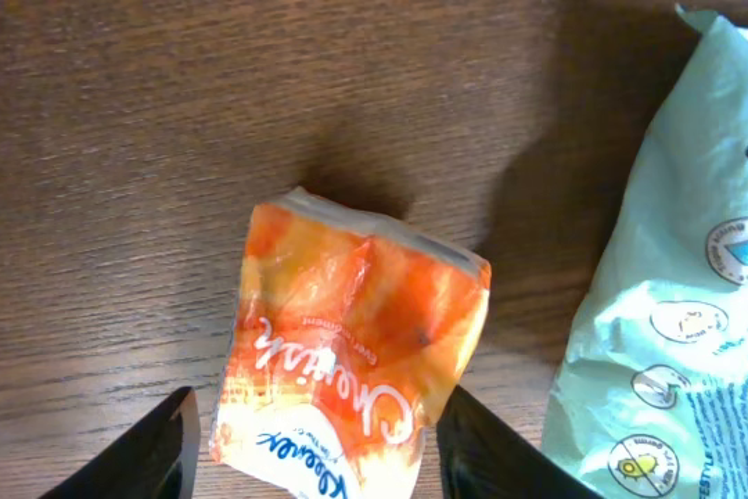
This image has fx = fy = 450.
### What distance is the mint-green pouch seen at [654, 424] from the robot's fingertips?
2.8 in

